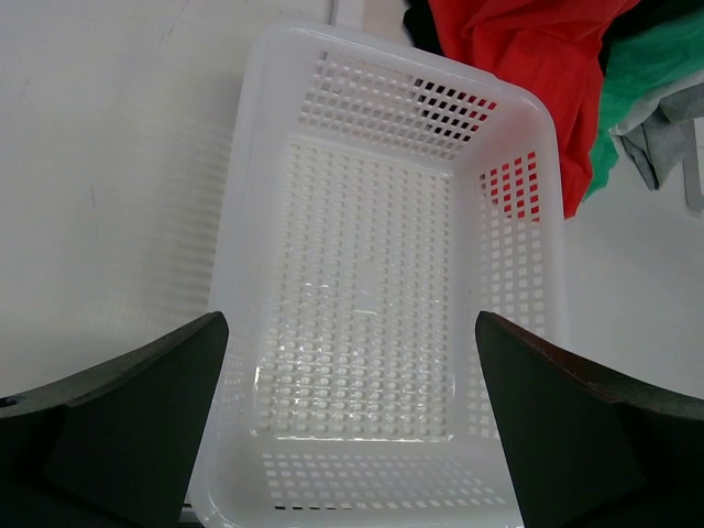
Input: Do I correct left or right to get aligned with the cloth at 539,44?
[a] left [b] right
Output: [b] right
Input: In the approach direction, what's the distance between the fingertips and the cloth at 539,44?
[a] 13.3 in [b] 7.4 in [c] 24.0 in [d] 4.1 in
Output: [a] 13.3 in
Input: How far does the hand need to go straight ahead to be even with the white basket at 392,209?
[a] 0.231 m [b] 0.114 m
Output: [a] 0.231 m
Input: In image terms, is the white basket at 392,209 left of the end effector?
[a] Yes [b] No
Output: [b] No
